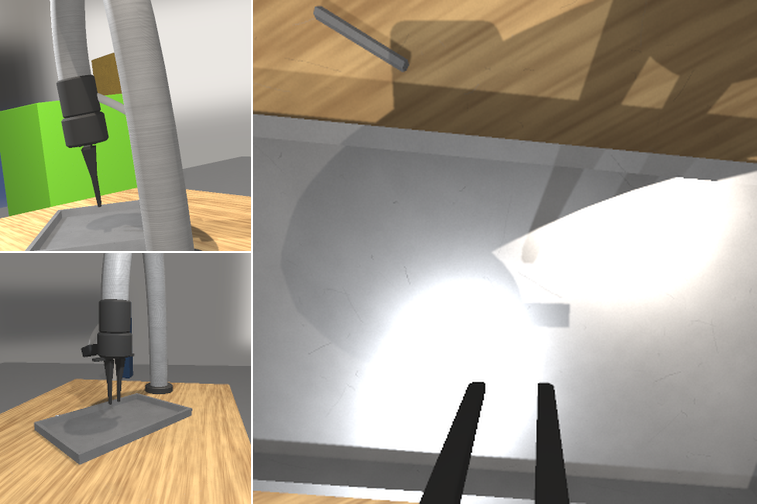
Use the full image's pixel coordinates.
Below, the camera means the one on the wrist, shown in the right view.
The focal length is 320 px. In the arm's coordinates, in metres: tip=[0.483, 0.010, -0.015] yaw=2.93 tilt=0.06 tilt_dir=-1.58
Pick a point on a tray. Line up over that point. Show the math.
Tray: pixel (517, 294)
Where the gripper would land: (520, 328)
Error right in the image: about -0.002 m
Error up in the image: about 0.019 m
Image right, in the arm's axes = (cos(yaw), sin(yaw)) = (cos(2.93), sin(2.93)) = (-0.978, 0.210)
Image up, in the arm's axes = (-sin(yaw), cos(yaw)) = (-0.210, -0.978)
Move = error right * image right + error up * image up = -0.002 * (-0.978, 0.210) + 0.019 * (-0.210, -0.978) = (-0.002, -0.019) m
Target = tip + move = (0.483, 0.010) + (-0.002, -0.019) = (0.481, -0.009) m
Length of the move = sqrt((-0.002)^2 + (-0.019)^2) = 0.019 m
Lined up before the move (within 0.02 m)? 0.019 < 0.02, so yes
